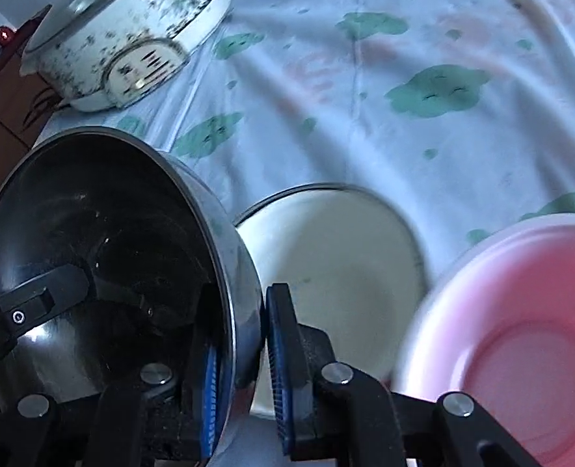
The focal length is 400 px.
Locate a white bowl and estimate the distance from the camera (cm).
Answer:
[339,259], 21.0 cm

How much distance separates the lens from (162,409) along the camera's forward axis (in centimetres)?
7.3

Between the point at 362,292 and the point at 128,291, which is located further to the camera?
the point at 362,292

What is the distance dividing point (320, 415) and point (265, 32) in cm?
38.7

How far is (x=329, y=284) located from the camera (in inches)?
8.39

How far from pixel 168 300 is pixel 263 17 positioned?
357 mm

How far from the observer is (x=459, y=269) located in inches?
5.30

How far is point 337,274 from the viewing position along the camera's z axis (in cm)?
21.4

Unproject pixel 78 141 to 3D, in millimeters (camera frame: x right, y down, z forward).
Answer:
(-74, -32, 126)

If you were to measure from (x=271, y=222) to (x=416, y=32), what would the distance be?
210mm

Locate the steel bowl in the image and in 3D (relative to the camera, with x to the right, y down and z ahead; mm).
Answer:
(112, 265), at (-75, 15, 161)

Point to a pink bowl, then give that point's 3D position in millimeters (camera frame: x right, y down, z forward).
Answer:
[561, 350], at (126, 56, 146)

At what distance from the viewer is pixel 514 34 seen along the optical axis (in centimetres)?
23.9

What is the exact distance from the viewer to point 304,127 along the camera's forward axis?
0.918ft

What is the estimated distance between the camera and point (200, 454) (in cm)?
6.7

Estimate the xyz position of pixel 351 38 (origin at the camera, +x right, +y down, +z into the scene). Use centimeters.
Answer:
(5.9, -16.5, 31.1)

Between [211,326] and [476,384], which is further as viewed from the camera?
[476,384]

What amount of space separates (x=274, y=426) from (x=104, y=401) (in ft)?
0.44

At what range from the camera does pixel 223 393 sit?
0.298 ft

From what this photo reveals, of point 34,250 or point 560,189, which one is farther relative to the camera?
point 560,189
